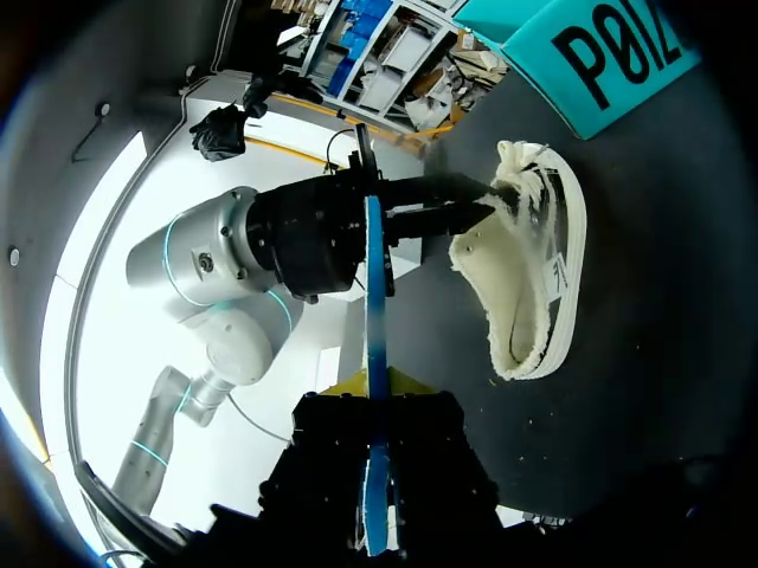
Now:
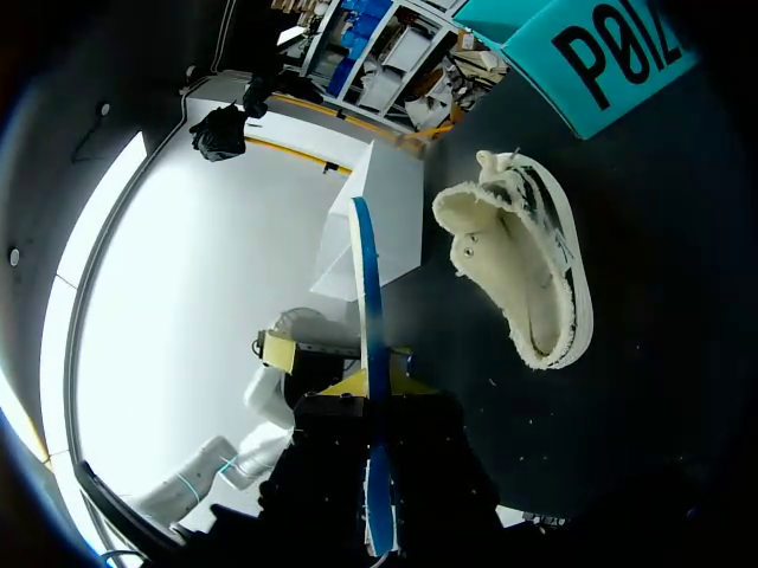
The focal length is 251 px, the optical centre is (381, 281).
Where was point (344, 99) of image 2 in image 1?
[343, 100]
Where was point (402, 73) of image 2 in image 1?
[402, 73]
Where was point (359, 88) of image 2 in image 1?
[359, 88]
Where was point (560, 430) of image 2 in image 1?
[559, 430]
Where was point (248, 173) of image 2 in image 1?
[248, 173]
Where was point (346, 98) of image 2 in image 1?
[346, 98]
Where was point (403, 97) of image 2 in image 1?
[403, 97]
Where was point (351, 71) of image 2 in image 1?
[351, 71]
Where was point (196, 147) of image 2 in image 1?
[195, 147]
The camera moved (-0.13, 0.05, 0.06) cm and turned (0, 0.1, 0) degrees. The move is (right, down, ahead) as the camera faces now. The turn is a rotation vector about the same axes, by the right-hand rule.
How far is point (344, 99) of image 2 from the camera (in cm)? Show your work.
In image 1: (343, 100)
Lens distortion: too large to triangulate
Estimated depth ≈ 189.0 cm
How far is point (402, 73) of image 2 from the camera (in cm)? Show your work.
In image 1: (402, 73)
Lens distortion: too large to triangulate
Estimated depth ≈ 162.1 cm
